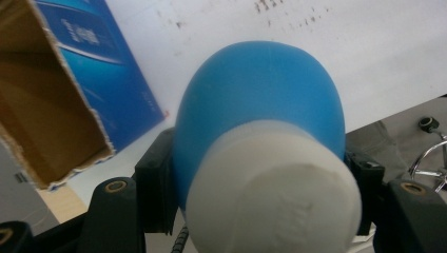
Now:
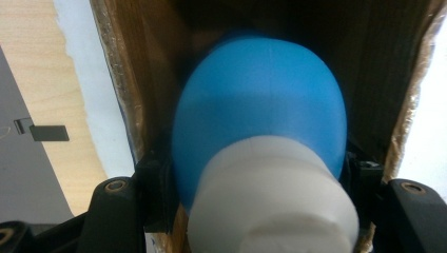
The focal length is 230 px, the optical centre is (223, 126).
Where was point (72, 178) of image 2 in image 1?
[56, 202]
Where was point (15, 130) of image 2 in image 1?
[15, 180]
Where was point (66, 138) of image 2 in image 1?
hidden
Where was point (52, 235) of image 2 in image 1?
on the gripper
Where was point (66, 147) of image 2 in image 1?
hidden
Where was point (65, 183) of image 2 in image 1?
[54, 208]
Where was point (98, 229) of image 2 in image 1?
on the gripper
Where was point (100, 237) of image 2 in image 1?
on the gripper
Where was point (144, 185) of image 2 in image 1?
on the gripper
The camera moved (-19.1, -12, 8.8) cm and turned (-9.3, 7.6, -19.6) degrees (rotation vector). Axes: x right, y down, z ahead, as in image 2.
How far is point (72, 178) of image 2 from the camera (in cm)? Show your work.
In image 1: (56, 202)
Lens distortion: small
With the camera's turn undone = (56, 202) rotated by (9.3, -7.6, 19.6) degrees = (-3, 99)
Parallax in y = 99 - 178 = -79 px
Pixels from centre = 99 - 126 = -27 px
Depth = (focal length * move down - pixels from centre * move ahead) / parallax = (230 * (-12) - (-27) * 8.8) / (-79) = (-2760 - (-237.6)) / (-79) = -2522.4 / (-79) = 31.9 cm
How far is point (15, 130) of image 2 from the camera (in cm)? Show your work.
In image 1: (15, 180)
Lens distortion: small
With the camera's turn undone = (15, 180) rotated by (9.3, -7.6, 19.6) degrees = (-49, 59)
Parallax in y = 59 - 130 = -71 px
Pixels from centre = 59 - 126 = -67 px
Depth = (focal length * move down - pixels from centre * move ahead) / parallax = (230 * (-12) - (-67) * 8.8) / (-71) = (-2760 - (-589.6)) / (-71) = -2170.4 / (-71) = 30.6 cm
